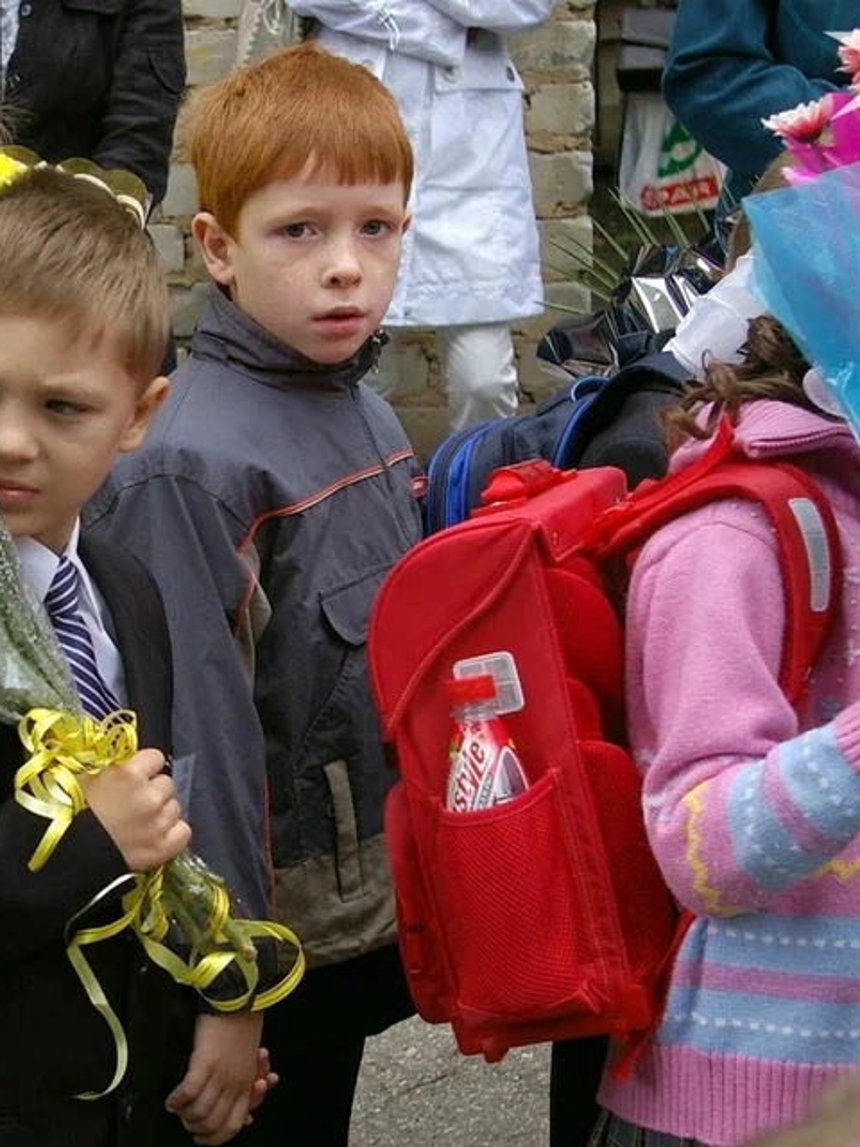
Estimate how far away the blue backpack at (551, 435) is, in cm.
311.7
